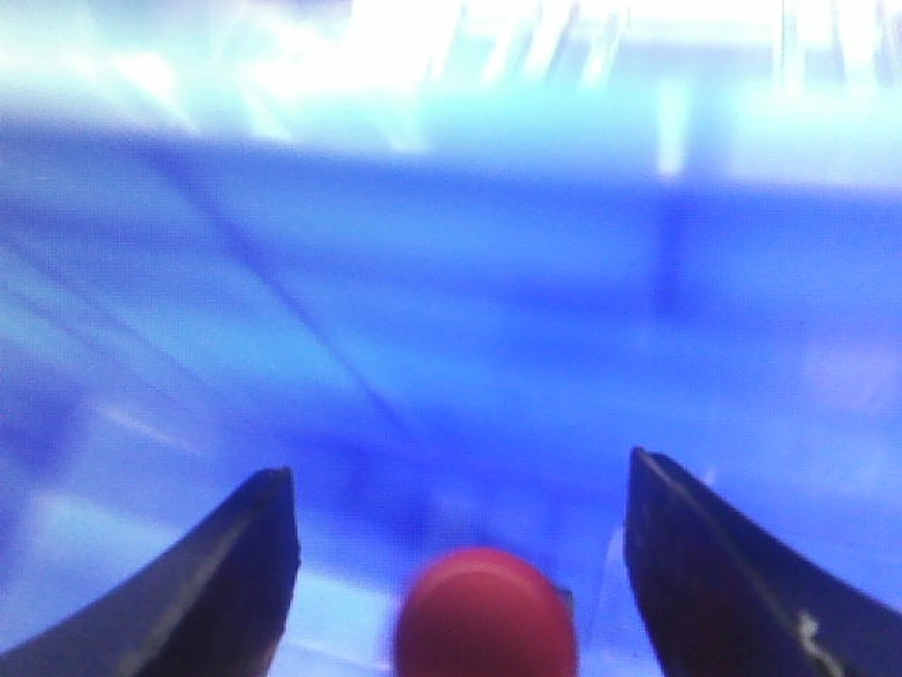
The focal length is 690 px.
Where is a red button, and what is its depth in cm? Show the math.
Position in the image: (481, 617)
Opposite edges: (402, 612), (568, 612)
Size in the image = 568 − 402 = 166 px
Actual size ≈ 3.5 cm
Depth = focal length × actual size / size in the image = 690 × 3.5 / 166 = 14.5 cm
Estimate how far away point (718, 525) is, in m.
0.09
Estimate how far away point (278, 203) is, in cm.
11.0
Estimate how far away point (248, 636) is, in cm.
9.3
